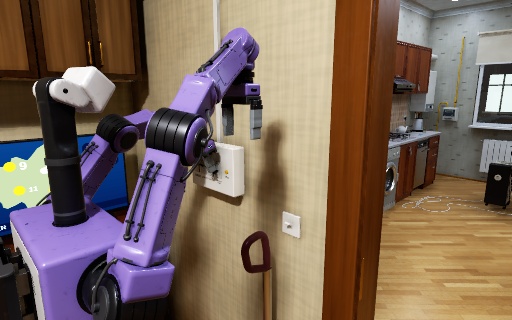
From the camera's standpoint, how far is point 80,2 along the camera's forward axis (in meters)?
1.433

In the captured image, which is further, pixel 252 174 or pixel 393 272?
pixel 393 272

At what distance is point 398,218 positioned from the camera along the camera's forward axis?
13.291ft

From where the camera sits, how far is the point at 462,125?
5739 millimetres

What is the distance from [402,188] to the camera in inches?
182.00

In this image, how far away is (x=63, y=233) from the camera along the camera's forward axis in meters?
0.630

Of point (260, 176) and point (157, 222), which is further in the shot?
point (260, 176)

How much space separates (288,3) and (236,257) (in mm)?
1028

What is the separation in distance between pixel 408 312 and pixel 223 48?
7.929 ft

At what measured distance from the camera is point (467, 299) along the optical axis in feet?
8.120

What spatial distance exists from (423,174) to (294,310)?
4.676m

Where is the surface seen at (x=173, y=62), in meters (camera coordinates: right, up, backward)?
(-0.401, 0.473, -1.570)

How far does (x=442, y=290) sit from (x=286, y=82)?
2.431m

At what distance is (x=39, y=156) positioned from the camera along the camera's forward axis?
1489mm

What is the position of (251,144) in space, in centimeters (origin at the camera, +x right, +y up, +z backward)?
(-1.7, 6.0, -124.8)

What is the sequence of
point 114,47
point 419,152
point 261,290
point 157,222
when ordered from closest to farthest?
point 157,222 < point 261,290 < point 114,47 < point 419,152

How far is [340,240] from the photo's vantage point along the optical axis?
99.1 centimetres

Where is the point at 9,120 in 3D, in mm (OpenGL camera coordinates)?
(-1197, 192, -1571)

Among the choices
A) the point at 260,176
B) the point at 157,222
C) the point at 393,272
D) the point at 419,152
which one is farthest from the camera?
the point at 419,152

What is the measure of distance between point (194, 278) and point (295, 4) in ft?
4.624

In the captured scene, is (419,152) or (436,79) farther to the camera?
(436,79)

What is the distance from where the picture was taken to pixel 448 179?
19.099ft

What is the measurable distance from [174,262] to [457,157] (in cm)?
577.8
